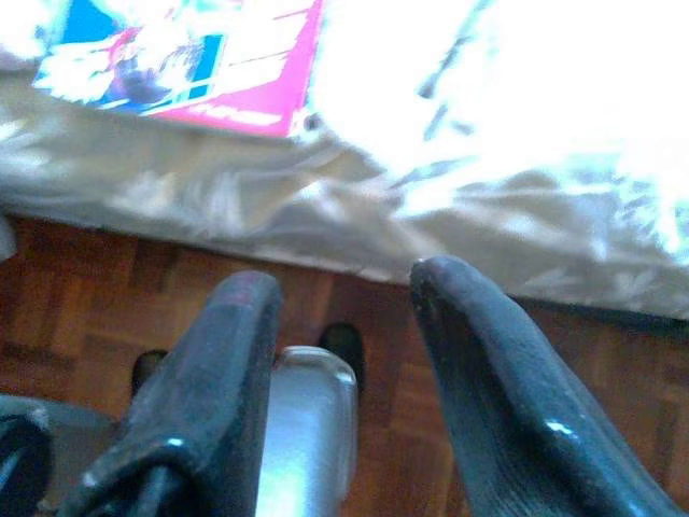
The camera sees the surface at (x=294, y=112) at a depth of 9.6in.
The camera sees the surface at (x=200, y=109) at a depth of 9.8in.
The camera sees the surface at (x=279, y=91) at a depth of 9.6in.
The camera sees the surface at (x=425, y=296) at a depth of 3.7in.
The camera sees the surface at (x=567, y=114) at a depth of 10.0in.
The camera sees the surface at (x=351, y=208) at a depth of 12.0in.
